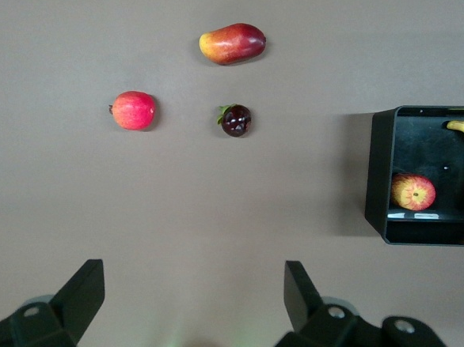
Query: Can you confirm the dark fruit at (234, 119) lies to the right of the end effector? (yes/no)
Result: Yes
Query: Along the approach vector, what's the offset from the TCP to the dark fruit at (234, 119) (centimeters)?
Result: About 41.6 cm
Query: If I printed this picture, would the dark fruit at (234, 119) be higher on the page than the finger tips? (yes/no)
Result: Yes
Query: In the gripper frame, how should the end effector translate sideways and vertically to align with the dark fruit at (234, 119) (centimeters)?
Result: Right: 5.0 cm; up: 10.2 cm
